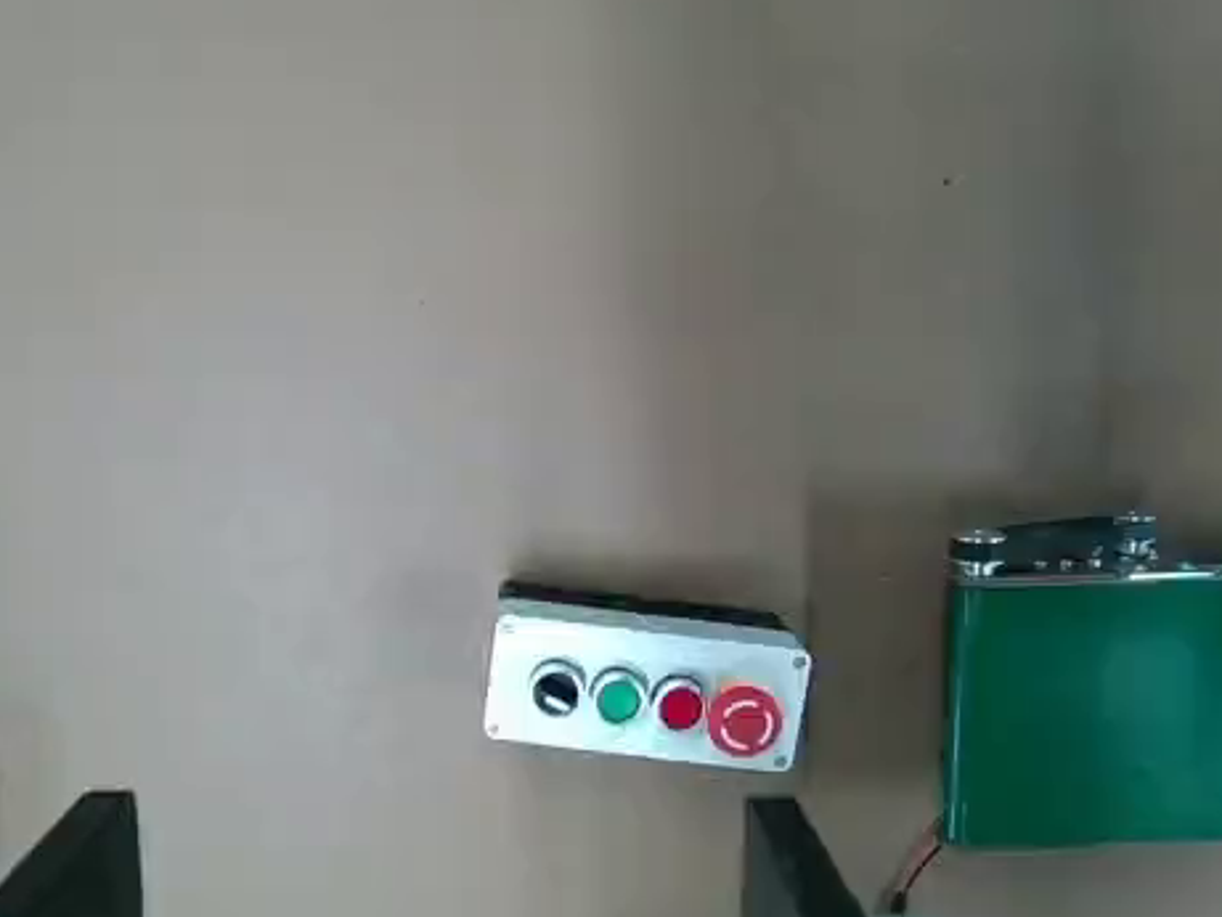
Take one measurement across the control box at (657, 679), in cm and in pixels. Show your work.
Actual size ≈ 17.0 cm
Opposite edges: (490, 659), (803, 697)
Apparent size = √((803 - 490)² + (697 - 659)²) = 315 px
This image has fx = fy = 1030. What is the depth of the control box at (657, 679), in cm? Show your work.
Depth = focal length · actual size / apparent size = 1030 · 17.0 / 315 = 55.6 cm
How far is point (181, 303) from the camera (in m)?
0.587
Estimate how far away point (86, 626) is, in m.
0.622
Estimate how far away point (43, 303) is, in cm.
58.8
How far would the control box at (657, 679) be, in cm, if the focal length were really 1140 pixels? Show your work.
Depth = focal length · actual size / apparent size = 1140 · 17.0 / 315 = 61.5 cm
